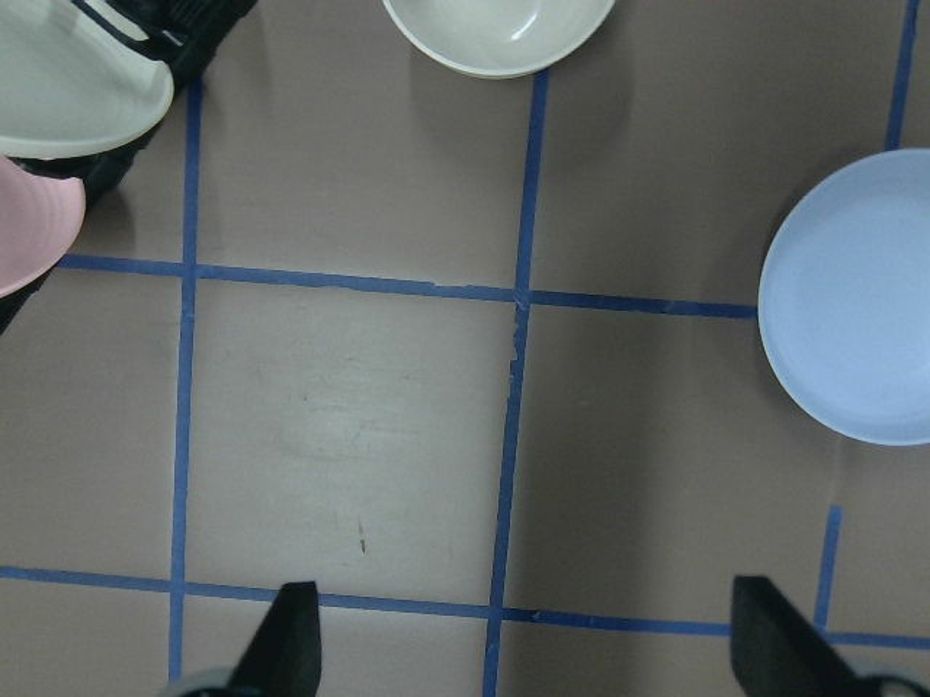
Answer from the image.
What left-right shift would put the TCP in line with the plate at pixel [844, 289]?
1) 0.252 meters right
2) 0.252 meters left
-> 1)
How far does the hand need to go straight ahead to be even with the plate at pixel [844, 289]?
1) 0.320 meters
2) 0.116 meters
3) 0.162 meters
4) 0.228 meters
-> 1)
In the camera's picture, would you move the gripper up or down to point at the plate at pixel [844, 289]?
1) up
2) down
-> 1)
